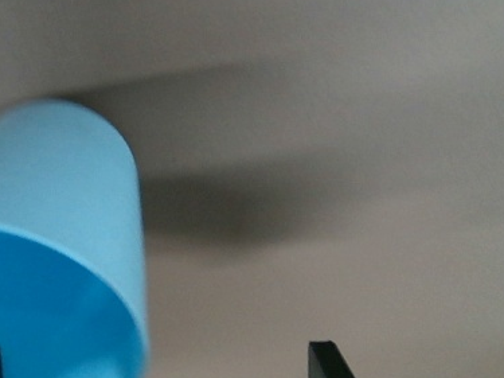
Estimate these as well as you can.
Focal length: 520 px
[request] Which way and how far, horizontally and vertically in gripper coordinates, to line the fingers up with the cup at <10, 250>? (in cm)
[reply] It's 5.4 centimetres left and 2.5 centimetres up in the gripper's frame.
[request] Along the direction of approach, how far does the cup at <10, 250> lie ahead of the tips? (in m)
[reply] Roughly 0.024 metres ahead of the tips.
